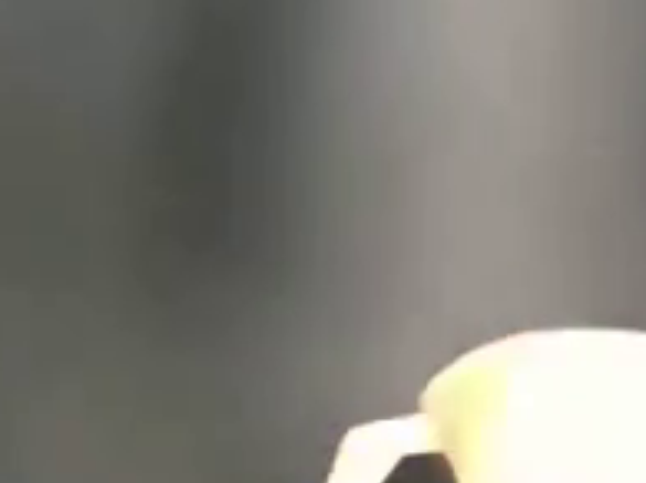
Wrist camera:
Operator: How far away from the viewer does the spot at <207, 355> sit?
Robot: Somewhere near 229 mm.
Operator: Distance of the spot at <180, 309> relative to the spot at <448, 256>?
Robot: It's about 59 mm.
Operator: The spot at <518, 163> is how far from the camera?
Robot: It's roughly 243 mm from the lens.
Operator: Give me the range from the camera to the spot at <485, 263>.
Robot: The spot at <485, 263> sits about 236 mm away.
